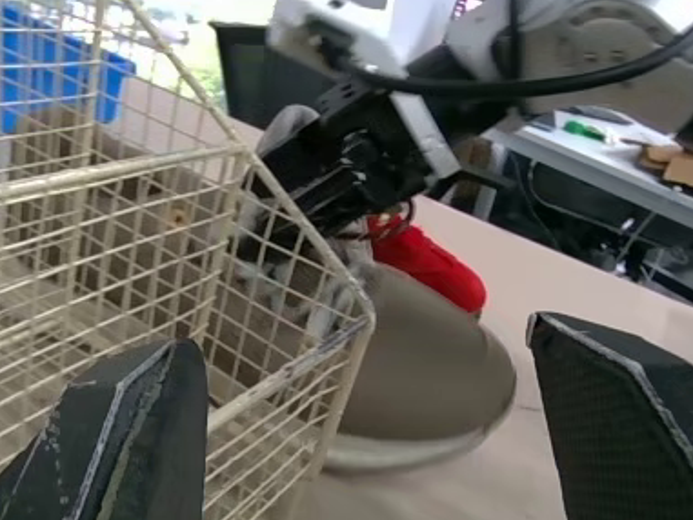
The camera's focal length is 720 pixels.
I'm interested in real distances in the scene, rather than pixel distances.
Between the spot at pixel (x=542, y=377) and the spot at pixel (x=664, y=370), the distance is 27 millimetres.
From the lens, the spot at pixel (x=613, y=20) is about 284 millimetres away.
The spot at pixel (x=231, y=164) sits 246 millimetres from the camera.
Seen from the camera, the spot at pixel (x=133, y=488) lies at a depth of 62 millimetres.
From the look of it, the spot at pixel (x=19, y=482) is 61 millimetres from the camera.
